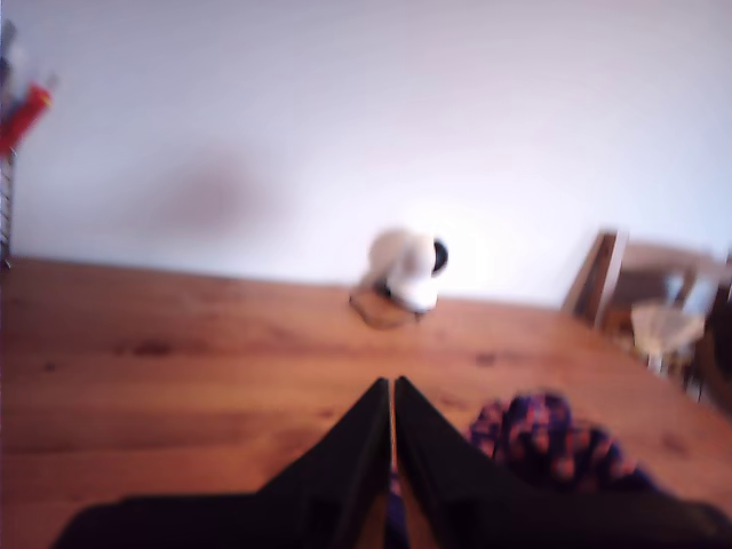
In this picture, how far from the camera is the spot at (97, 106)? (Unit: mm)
622 mm
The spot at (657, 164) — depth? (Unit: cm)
93.5 cm
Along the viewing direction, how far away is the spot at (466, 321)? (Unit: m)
0.839 m
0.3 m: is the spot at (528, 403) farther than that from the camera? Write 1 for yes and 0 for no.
1
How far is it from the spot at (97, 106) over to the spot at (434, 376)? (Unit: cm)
52.0 cm
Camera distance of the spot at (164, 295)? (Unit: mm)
668 mm
